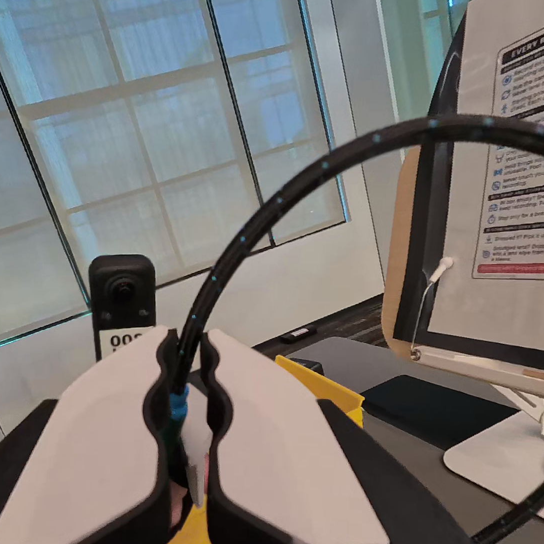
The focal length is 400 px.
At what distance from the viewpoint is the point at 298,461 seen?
7.6 cm

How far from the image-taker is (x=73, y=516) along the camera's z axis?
5.6cm

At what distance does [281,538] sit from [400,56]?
4.001 metres

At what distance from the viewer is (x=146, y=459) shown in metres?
0.070

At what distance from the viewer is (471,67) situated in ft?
1.403

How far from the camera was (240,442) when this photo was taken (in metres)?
0.078

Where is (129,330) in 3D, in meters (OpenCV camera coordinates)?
(-0.104, 0.043, 0.272)

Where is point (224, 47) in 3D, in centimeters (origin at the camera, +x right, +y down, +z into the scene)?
(-42.1, -156.1, 330.9)

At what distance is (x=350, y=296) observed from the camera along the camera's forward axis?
3.749 meters

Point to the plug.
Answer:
(175, 424)

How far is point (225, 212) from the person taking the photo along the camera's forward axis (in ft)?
10.753

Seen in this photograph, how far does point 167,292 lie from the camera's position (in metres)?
2.963
